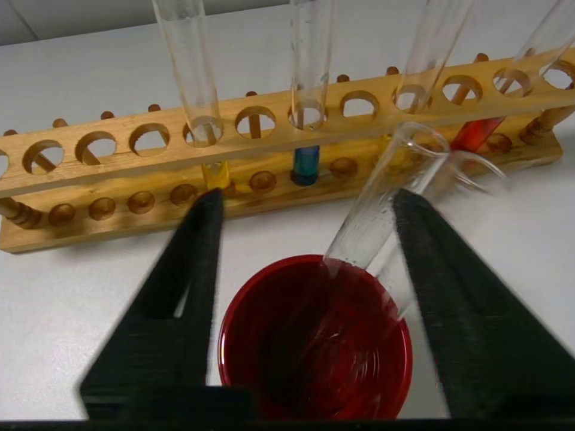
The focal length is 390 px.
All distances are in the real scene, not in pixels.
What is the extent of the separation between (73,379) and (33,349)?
0.04 m

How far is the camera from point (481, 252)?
27.1 centimetres

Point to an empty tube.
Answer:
[378,207]

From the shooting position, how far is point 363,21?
14.39 inches

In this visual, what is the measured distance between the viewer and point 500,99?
0.22 meters

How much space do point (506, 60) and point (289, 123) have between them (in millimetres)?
134

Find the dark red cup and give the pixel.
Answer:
[314, 334]

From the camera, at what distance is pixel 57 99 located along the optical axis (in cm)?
33.6

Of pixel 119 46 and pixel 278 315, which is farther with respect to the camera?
pixel 119 46

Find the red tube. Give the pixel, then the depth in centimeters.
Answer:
(476,132), 26.3 centimeters

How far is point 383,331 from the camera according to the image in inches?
7.02

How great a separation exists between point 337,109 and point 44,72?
296 millimetres

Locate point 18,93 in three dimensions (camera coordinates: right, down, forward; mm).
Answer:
(-244, -111, 340)

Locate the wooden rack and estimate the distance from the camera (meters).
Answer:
(96, 173), 0.203 meters

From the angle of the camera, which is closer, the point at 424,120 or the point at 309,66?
the point at 309,66

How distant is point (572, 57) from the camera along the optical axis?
22.7 centimetres

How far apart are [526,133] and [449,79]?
0.11 m

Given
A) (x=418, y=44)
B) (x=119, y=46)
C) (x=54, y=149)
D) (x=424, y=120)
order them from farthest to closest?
(x=119, y=46)
(x=54, y=149)
(x=424, y=120)
(x=418, y=44)

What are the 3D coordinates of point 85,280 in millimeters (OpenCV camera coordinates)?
(-143, 46, 269)

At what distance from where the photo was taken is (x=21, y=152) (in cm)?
20.8

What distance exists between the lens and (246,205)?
27.7cm
